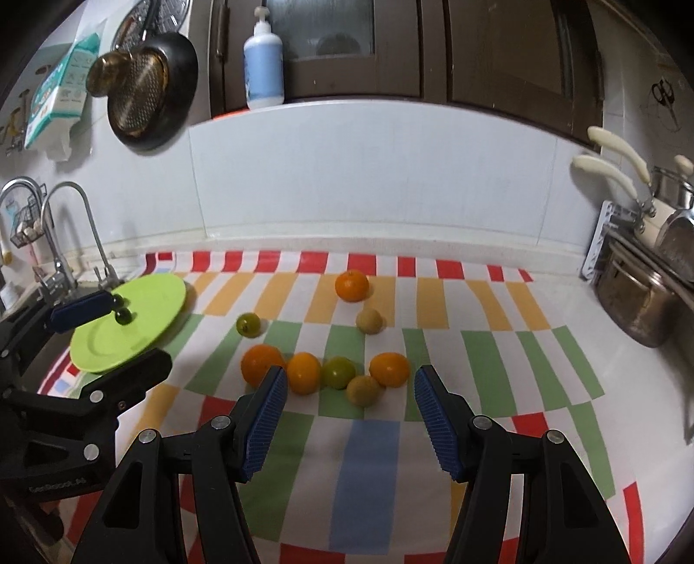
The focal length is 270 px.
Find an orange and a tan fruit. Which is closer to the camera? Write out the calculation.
Orange: at (351, 285), depth ≈ 32.1 cm
Tan fruit: at (369, 321), depth ≈ 27.8 cm
Depths: 27.8 < 32.1
Closer: tan fruit
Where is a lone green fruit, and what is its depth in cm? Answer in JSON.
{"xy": [248, 324], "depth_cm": 27.1}
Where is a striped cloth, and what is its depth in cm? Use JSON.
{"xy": [369, 443], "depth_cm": 18.4}
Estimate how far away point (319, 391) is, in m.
0.227
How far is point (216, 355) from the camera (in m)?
0.258
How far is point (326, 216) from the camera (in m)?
0.398
